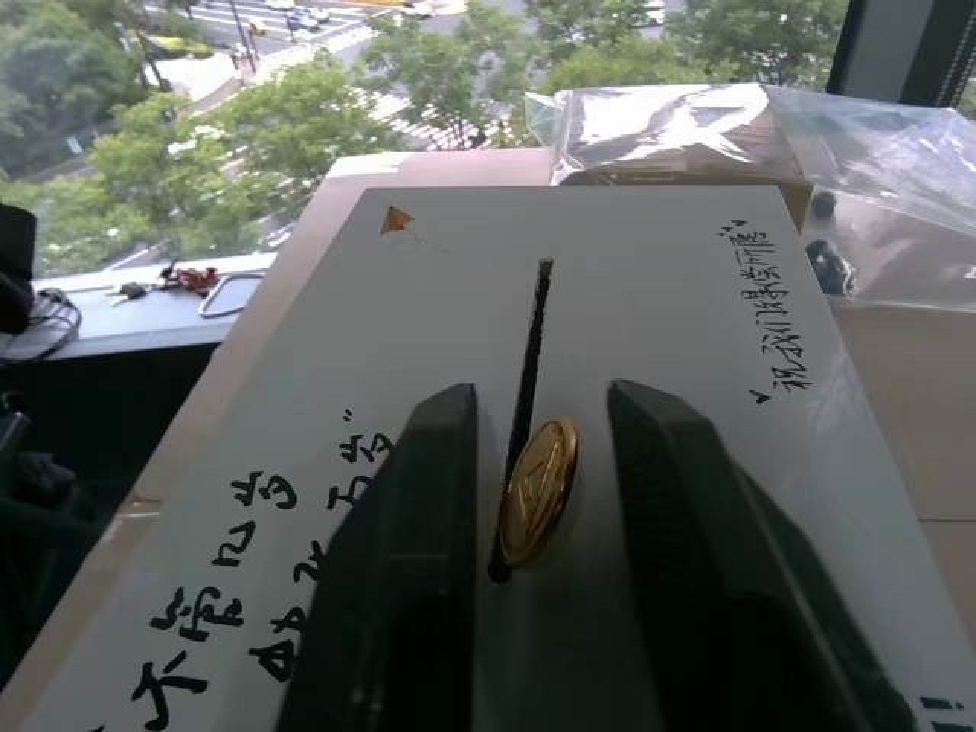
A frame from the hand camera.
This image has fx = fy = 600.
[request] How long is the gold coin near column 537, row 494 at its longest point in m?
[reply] approximately 0.023 m
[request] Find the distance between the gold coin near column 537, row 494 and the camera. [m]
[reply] approximately 0.085 m
